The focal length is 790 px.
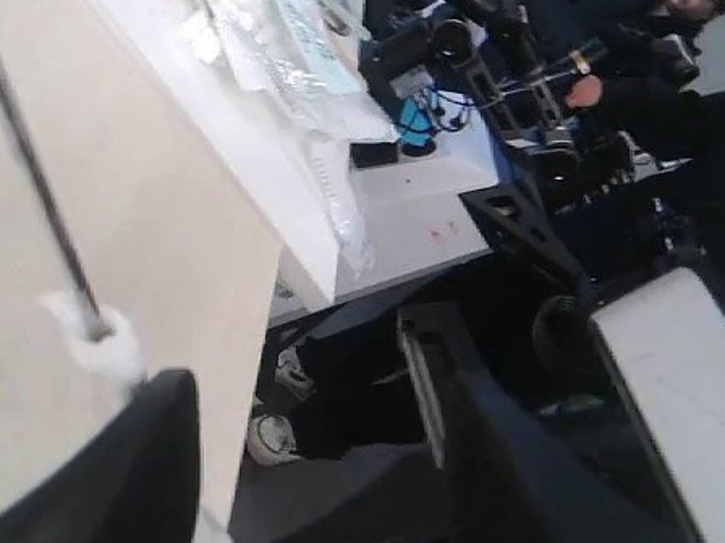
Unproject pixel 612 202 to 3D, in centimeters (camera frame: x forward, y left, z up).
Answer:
(163.6, -50.2, 14.0)

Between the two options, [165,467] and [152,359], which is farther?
[152,359]

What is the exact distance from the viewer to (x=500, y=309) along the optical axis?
1774mm

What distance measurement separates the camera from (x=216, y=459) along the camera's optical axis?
1.624 ft

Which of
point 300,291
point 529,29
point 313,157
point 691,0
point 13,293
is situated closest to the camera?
point 13,293

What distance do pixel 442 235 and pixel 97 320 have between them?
1.20 meters

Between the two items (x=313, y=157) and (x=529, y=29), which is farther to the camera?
(x=529, y=29)

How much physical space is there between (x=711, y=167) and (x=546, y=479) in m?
1.65

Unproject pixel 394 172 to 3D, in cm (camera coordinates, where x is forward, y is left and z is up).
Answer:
(154.7, -6.2, 19.4)

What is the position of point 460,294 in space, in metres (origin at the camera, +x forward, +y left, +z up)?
(1.820, -0.220, -0.052)

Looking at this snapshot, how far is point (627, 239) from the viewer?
5.179 ft

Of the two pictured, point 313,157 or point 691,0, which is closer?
point 313,157

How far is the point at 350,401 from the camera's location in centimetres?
199.8

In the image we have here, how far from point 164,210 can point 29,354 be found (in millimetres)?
181

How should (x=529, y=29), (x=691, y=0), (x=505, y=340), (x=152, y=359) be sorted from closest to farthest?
(x=152, y=359) → (x=529, y=29) → (x=505, y=340) → (x=691, y=0)

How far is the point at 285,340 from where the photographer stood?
1.73m

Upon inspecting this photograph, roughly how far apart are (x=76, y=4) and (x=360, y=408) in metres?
1.55

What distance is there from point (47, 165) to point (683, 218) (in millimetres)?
1284

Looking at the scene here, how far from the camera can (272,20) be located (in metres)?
0.76

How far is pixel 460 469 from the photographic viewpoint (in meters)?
0.11

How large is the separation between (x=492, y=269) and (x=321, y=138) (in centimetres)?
96.5

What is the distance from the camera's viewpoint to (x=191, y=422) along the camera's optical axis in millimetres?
112

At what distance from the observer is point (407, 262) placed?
163.3cm
